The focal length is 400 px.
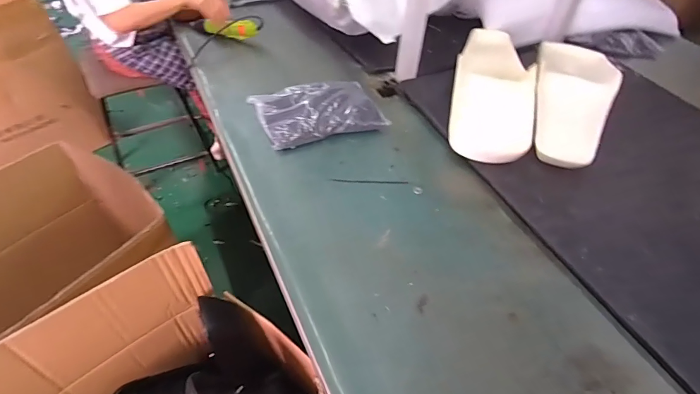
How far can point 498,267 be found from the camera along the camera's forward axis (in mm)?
685

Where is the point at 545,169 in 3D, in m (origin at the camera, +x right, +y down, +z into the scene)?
(0.410, -0.058, 0.829)

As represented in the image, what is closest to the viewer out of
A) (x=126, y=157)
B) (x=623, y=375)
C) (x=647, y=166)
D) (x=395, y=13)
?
(x=623, y=375)

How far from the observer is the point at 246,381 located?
2.667ft

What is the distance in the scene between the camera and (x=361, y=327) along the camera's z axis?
615 mm

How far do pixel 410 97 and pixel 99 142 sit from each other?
5.489ft

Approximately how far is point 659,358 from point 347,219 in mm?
535

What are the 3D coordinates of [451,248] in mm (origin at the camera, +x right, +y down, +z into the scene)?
(185, 95, 724)

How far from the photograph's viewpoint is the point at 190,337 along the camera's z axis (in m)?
0.88

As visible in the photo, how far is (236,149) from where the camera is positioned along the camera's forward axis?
35.87 inches

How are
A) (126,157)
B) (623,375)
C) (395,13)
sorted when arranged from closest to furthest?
(623,375)
(395,13)
(126,157)

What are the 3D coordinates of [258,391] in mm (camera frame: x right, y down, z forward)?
(-190, 405, 825)

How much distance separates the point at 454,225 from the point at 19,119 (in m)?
1.84

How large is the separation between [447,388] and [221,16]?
1.15 metres

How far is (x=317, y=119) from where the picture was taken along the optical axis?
3.058 ft

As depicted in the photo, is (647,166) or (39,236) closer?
(647,166)

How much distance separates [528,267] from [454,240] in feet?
0.43

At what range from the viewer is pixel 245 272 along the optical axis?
154.0cm

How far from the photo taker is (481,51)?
3.591 feet

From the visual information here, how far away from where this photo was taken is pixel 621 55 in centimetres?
124.5

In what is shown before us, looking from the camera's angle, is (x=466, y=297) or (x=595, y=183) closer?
(x=466, y=297)

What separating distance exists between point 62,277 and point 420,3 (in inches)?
50.48

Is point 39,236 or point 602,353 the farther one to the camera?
point 39,236
